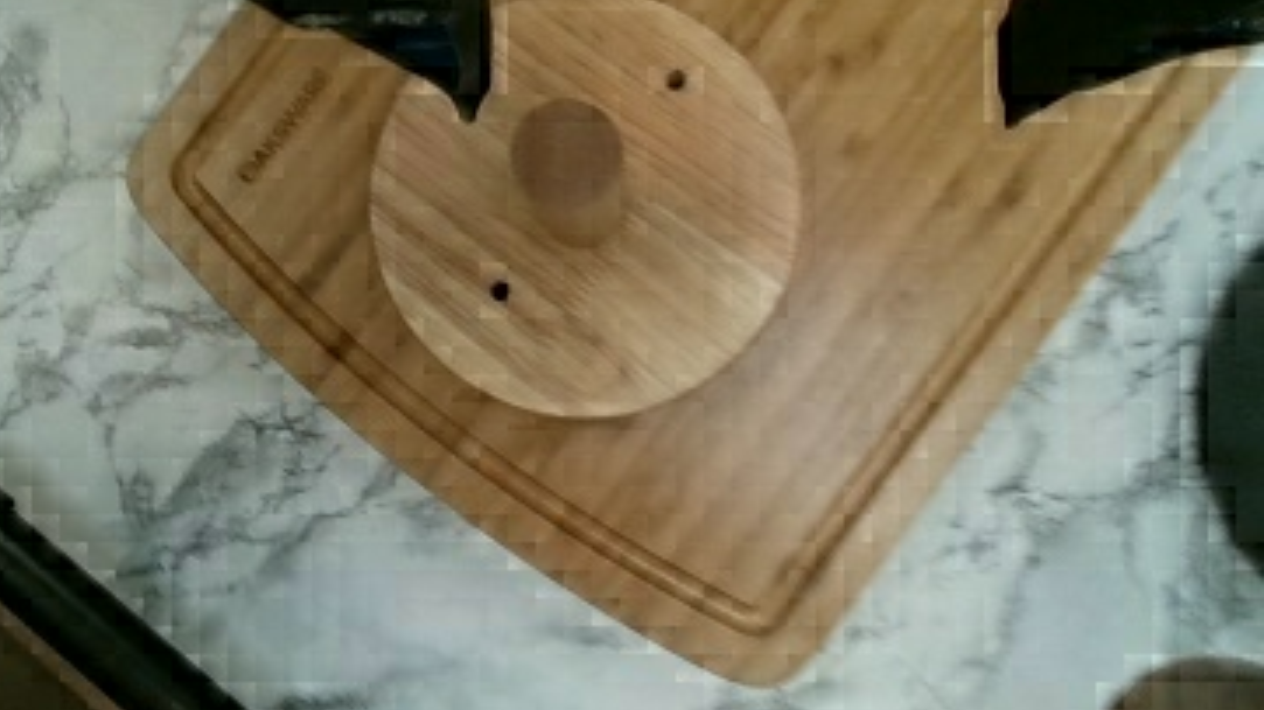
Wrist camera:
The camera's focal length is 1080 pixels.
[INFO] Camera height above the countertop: 39.4 centimetres
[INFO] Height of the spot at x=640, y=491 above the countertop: 2.0 centimetres
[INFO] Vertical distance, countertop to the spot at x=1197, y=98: 1.7 centimetres
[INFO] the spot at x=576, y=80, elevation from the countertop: 4.5 centimetres
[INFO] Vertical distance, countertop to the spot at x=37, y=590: 8.6 centimetres
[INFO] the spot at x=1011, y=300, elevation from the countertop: 1.8 centimetres
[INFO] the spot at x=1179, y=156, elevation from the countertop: 0.0 centimetres
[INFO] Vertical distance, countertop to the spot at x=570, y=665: 0.0 centimetres
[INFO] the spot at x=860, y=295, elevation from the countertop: 1.9 centimetres
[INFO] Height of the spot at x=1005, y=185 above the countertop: 1.8 centimetres
